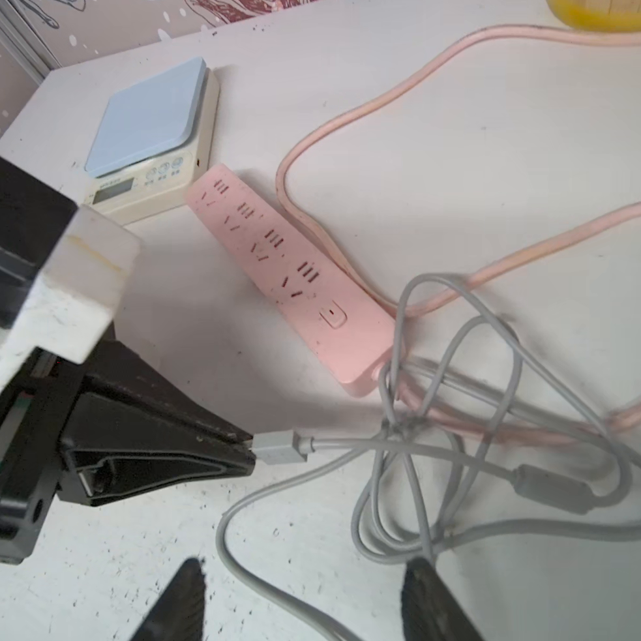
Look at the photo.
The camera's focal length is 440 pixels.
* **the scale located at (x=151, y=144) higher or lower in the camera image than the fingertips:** Higher
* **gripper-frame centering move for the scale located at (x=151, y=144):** Left by 145 mm; up by 48 mm
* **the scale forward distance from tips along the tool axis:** 383 mm
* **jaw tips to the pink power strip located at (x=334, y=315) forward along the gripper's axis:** 165 mm
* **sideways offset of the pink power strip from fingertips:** Right by 18 mm
